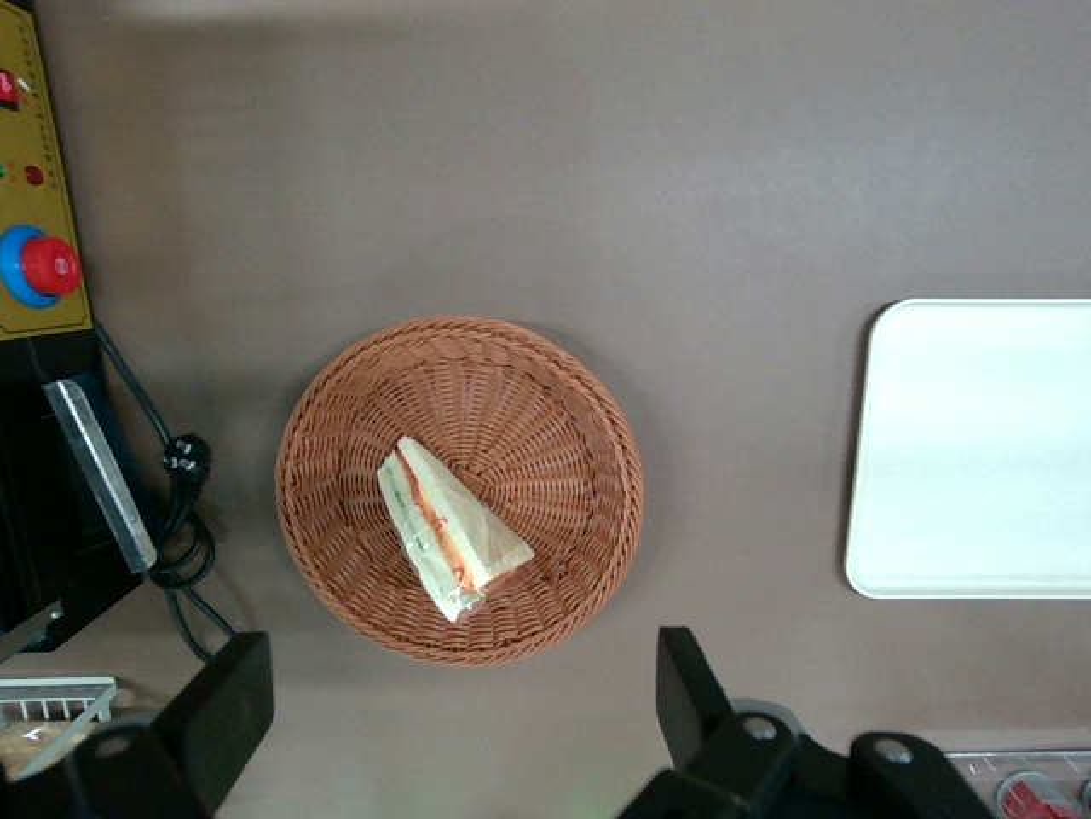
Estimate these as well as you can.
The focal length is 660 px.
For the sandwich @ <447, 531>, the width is 6.9 cm.
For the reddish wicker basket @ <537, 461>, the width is 28.7 cm.
